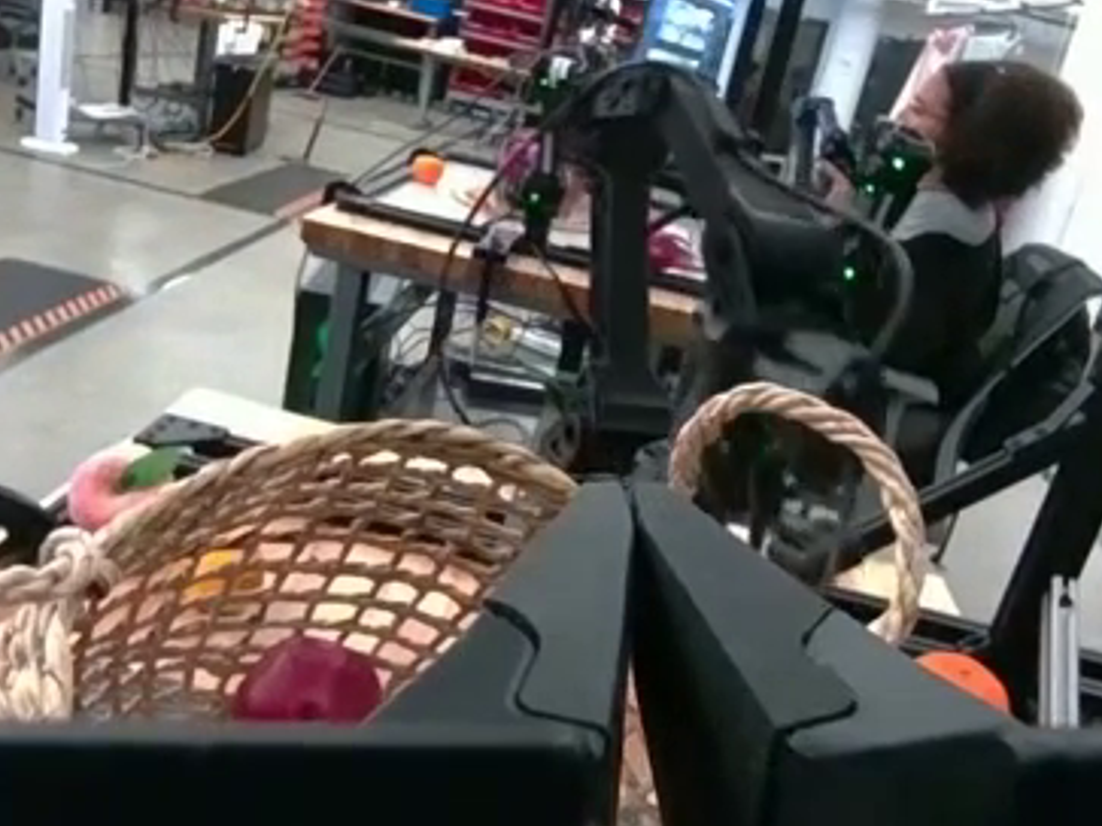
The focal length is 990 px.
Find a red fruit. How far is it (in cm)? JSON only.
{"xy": [314, 681], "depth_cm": 50.3}
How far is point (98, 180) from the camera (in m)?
4.976
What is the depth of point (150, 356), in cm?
319.3
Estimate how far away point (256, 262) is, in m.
4.303
